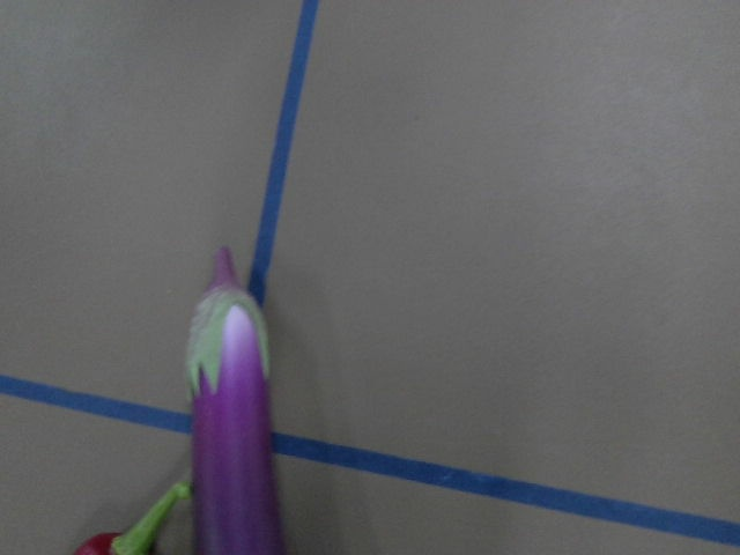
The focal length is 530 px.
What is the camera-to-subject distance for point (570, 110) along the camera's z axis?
0.278 m

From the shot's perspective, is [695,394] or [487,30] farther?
[487,30]

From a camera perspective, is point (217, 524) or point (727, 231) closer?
point (217, 524)

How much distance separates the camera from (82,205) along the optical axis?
310 millimetres

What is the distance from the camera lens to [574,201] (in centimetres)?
26.9

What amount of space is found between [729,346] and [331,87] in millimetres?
240

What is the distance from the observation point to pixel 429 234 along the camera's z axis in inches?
10.88

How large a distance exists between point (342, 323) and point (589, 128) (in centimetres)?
16.2

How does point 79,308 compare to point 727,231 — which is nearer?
point 727,231

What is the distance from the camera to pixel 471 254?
0.271 meters

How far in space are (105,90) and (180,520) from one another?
0.823ft

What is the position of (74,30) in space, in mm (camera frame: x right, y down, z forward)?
(-188, -156, 337)

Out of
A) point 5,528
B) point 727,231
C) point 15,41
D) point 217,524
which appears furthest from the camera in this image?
point 15,41

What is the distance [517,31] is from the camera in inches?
11.47

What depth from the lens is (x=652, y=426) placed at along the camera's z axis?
0.244m

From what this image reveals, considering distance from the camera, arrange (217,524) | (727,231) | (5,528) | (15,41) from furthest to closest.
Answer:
(15,41) → (5,528) → (727,231) → (217,524)

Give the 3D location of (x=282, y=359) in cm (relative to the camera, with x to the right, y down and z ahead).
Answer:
(-4.5, 4.3, 27.4)

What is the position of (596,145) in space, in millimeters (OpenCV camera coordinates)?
(116, -67, 273)

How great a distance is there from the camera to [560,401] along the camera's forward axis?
0.825 ft

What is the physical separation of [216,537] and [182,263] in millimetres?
141

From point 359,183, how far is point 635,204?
0.140 meters

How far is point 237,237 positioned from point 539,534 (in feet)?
0.687

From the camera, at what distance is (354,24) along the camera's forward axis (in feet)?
1.001
